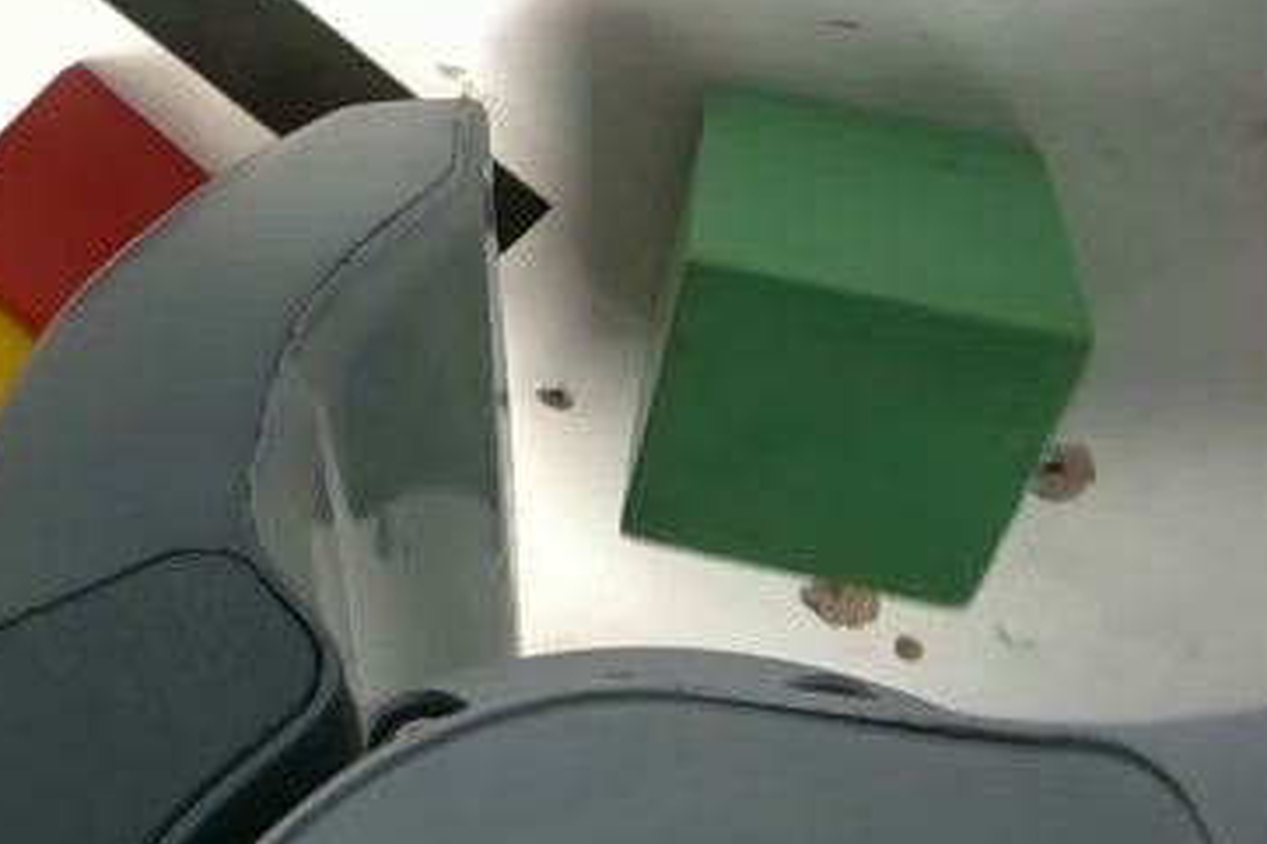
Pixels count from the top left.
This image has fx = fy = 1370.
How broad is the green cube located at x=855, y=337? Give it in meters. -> 0.041 meters.
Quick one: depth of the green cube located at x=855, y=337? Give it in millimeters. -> 135 millimeters.
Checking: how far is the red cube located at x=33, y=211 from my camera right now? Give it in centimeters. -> 16.3 centimeters.
